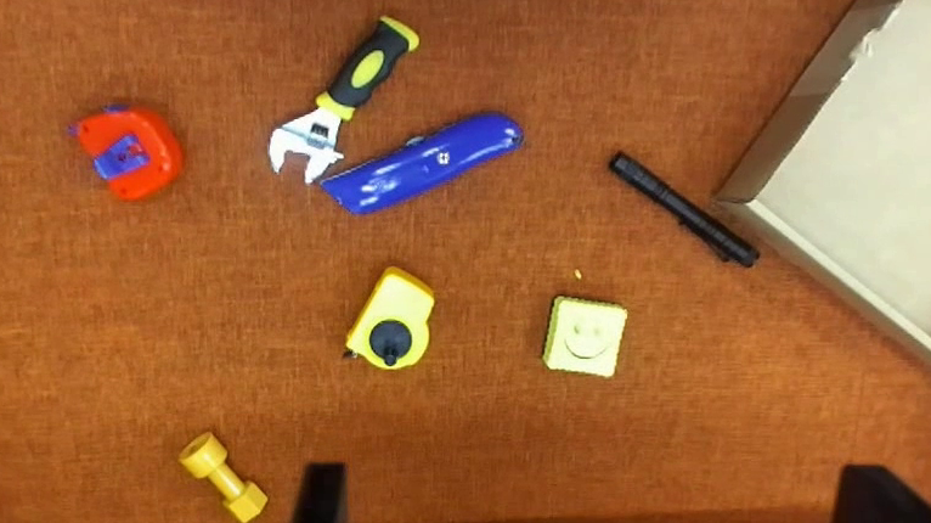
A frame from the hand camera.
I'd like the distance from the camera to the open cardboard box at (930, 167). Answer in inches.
25.6
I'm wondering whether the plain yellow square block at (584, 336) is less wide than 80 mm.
yes
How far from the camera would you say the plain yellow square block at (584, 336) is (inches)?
25.2
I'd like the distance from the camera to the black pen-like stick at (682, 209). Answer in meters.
0.629
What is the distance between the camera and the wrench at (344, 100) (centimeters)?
57.8
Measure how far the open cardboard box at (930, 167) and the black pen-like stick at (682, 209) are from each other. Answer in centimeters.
19.0
